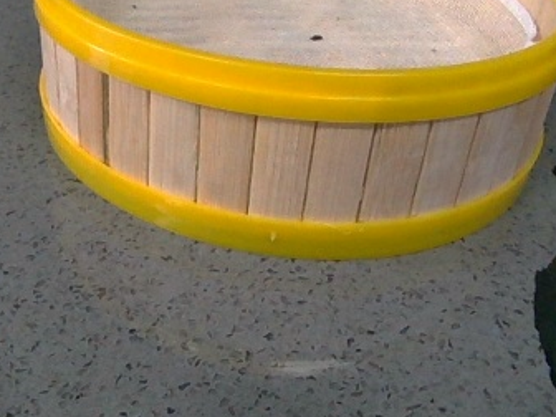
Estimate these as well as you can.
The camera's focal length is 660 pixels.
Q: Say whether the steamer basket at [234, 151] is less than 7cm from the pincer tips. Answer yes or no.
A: no
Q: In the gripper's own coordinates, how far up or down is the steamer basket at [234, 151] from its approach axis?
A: down by 3.2cm
